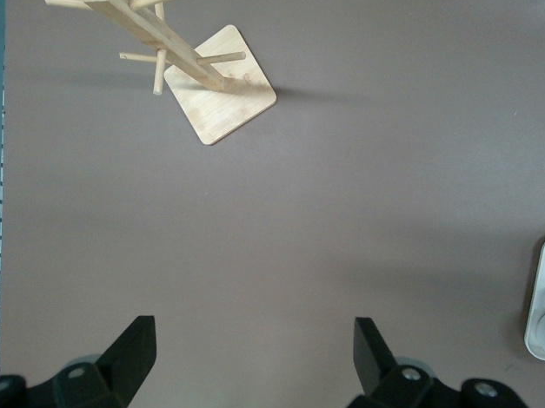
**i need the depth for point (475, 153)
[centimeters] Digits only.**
56.0

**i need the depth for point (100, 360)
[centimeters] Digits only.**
11.6

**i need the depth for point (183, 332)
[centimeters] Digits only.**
67.4

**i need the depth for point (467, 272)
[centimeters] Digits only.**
57.7

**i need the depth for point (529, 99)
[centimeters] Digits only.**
54.0

